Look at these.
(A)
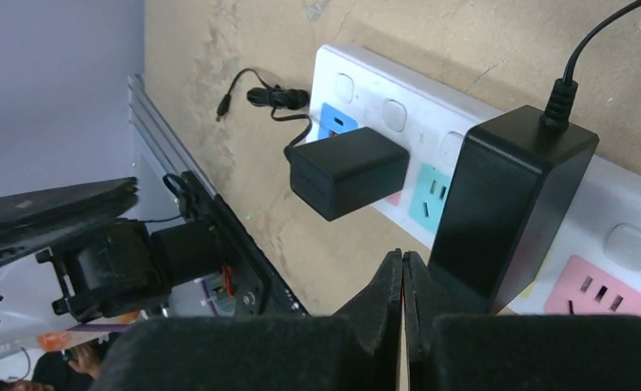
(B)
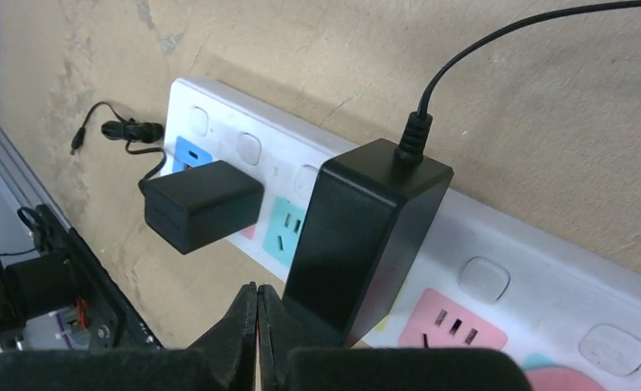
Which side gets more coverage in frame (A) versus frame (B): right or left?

left

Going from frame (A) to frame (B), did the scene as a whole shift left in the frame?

yes

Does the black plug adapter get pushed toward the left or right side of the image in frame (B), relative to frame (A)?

left

